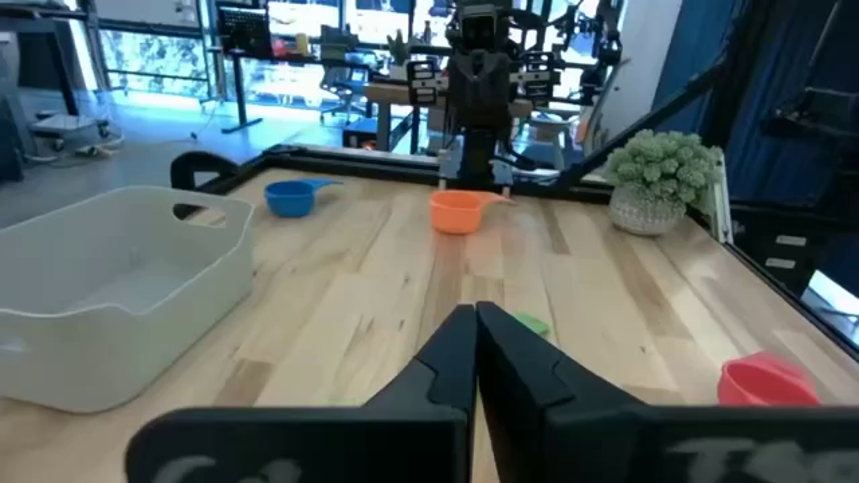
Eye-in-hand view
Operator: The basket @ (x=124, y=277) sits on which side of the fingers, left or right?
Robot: I'm going with left.
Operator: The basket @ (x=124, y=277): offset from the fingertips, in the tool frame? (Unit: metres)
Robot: Shift 0.309 metres left, 0.115 metres down and 0.282 metres forward.
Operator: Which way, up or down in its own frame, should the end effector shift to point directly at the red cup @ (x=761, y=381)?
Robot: You'd move down.
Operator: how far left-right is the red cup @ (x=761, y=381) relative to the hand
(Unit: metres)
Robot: Something like 0.231 metres right.
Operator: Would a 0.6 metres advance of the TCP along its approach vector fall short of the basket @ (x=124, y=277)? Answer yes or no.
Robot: No
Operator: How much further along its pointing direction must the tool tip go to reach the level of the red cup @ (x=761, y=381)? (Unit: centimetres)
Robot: 16.8 centimetres along the approach axis.
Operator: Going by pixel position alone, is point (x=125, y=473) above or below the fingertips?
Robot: In the photo, point (x=125, y=473) is below the fingertips.
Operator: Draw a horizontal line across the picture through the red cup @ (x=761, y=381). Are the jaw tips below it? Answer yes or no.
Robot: No.
